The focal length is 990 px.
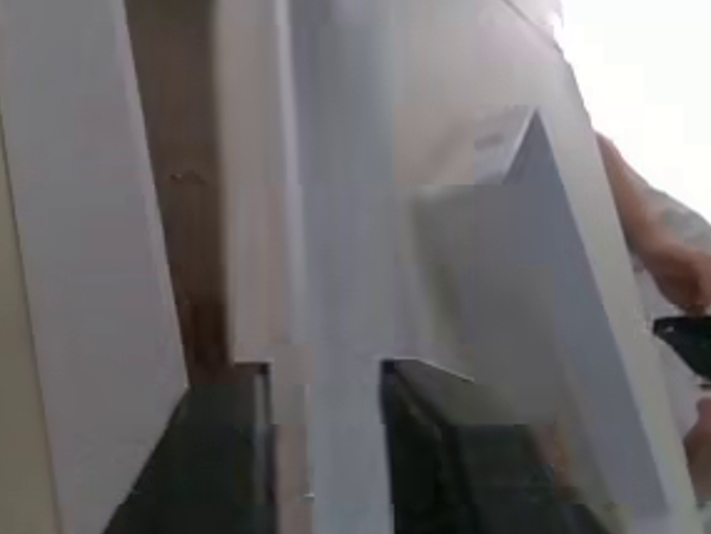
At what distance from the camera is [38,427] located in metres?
0.123

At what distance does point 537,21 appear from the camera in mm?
682

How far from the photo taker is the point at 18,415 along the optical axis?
121mm

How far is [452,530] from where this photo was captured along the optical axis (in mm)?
71

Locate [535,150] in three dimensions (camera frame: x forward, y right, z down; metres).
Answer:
(0.350, 0.060, -0.040)

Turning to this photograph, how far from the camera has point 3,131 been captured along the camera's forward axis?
0.133 m

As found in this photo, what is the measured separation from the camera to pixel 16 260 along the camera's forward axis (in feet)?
0.421

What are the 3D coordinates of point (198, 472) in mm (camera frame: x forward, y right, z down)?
(73, -12, 16)

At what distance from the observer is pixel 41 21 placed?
0.443ft

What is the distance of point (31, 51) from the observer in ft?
0.441

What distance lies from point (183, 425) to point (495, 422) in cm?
2.6

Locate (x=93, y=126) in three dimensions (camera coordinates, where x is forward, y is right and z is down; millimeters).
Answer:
(130, -35, -19)

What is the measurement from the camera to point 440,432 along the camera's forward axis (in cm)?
7.9
